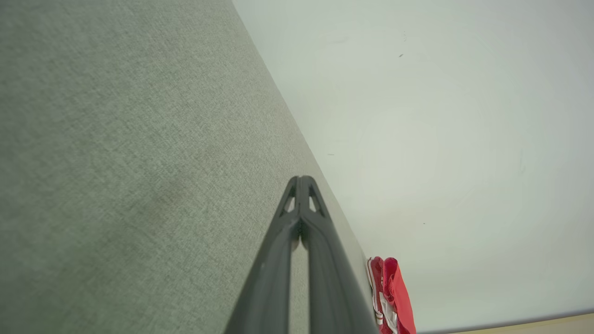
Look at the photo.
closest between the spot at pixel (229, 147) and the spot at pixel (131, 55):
the spot at pixel (131, 55)
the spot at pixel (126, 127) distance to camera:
11.9 centimeters
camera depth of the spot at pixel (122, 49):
12.7 centimeters
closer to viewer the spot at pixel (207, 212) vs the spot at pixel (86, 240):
the spot at pixel (86, 240)
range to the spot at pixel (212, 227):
15.6 centimeters
